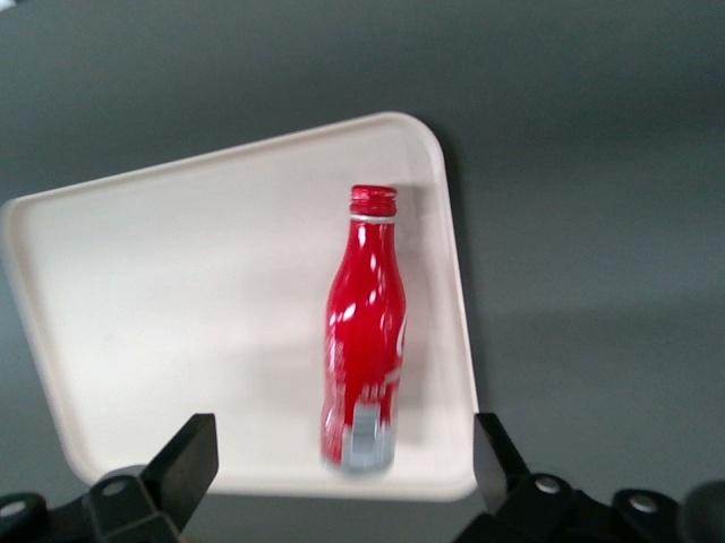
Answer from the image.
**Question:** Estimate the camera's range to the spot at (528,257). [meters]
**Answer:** 0.275

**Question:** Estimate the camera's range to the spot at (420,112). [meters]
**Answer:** 0.275

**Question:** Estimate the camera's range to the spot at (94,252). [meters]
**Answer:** 0.354

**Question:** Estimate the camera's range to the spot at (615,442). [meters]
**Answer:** 0.281

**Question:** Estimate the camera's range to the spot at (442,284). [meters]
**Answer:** 0.290

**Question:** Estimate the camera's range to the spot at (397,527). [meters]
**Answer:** 0.329

